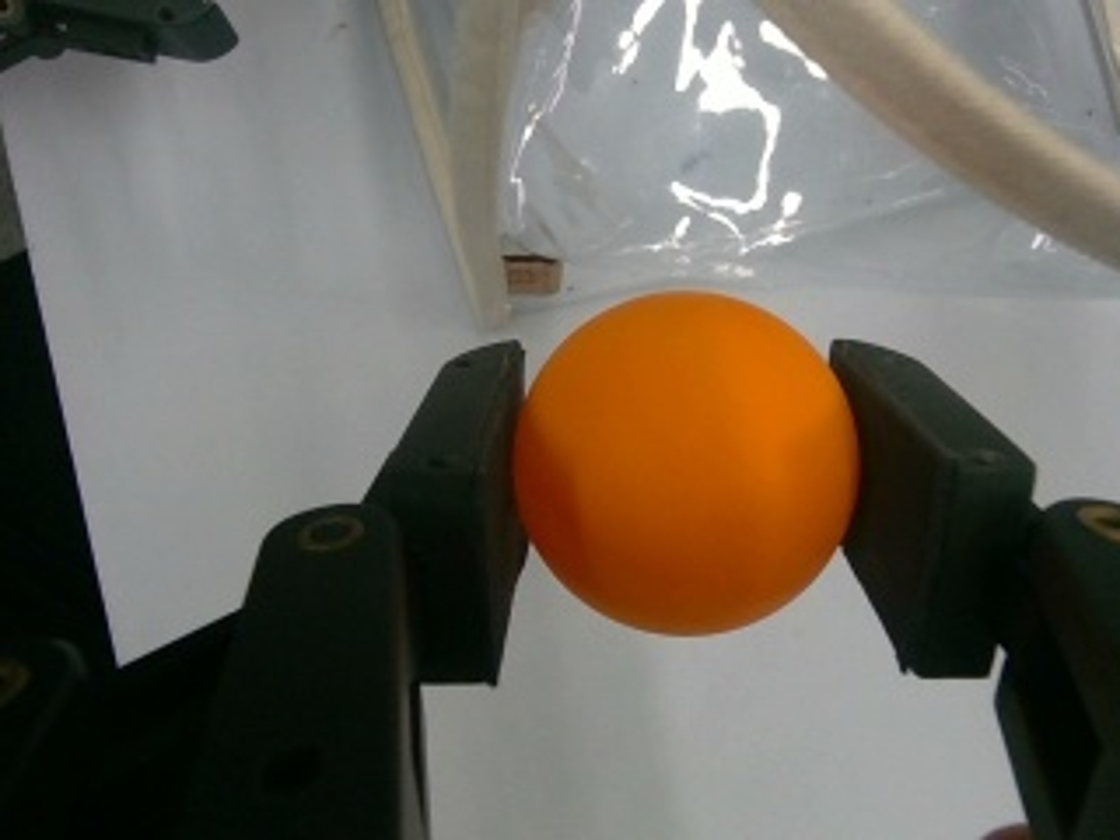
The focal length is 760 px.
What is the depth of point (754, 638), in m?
0.277
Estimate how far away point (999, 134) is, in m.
0.070
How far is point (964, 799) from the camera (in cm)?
27.5
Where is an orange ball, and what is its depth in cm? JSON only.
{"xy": [687, 453], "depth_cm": 8.6}
